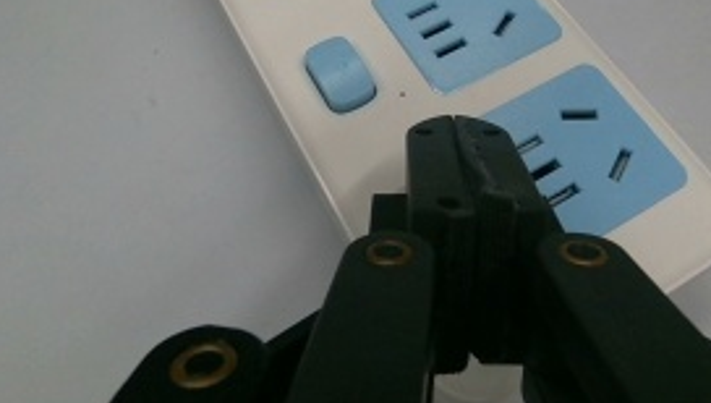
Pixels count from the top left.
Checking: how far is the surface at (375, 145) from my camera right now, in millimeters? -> Approximately 119 mm.
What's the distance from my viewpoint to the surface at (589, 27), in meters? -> Estimated at 0.157 m.
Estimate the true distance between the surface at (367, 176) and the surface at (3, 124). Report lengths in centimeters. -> roughly 11.4 cm
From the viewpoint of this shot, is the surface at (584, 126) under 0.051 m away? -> No
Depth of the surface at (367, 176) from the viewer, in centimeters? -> Depth: 11.6 cm.
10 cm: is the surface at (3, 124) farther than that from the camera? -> Yes
